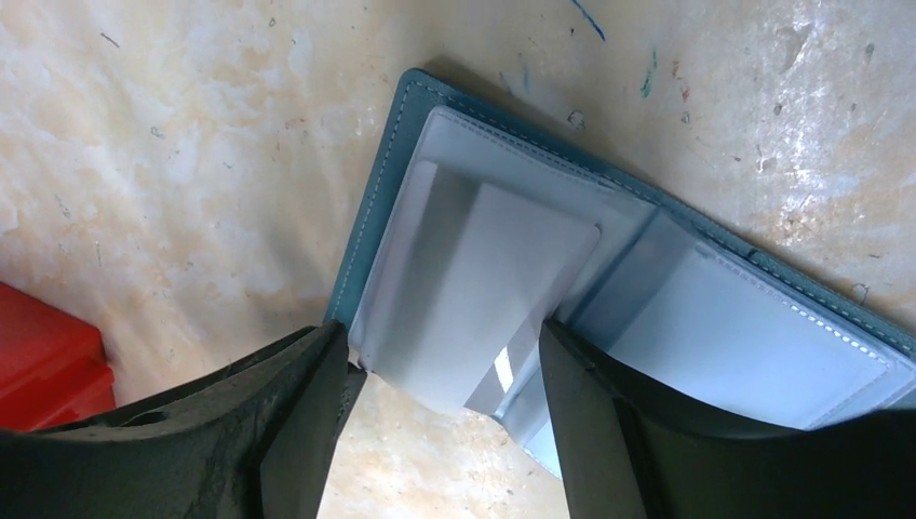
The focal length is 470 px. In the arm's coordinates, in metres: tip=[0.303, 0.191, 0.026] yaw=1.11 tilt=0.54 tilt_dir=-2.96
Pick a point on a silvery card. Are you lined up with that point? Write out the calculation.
Silvery card: at (486, 292)
Where the gripper would land: (448, 323)
Error right in the picture ≈ 0.012 m
Error up in the picture ≈ 0.014 m
Picture right, in the arm's axes = (cos(yaw), sin(yaw)) = (cos(1.11), sin(1.11)) = (0.445, 0.896)
Picture up, in the arm's axes = (-sin(yaw), cos(yaw)) = (-0.896, 0.445)
Move = error right · picture right + error up · picture up = 0.012 · (0.445, 0.896) + 0.014 · (-0.896, 0.445) = (-0.007, 0.017) m
Goal = tip + move = (0.303, 0.191) + (-0.007, 0.017) = (0.296, 0.208) m
Distance to move = √((-0.007)² + 0.017²) = 0.018 m
Lined up (within 0.02 m)? 0.018 < 0.02, so yes
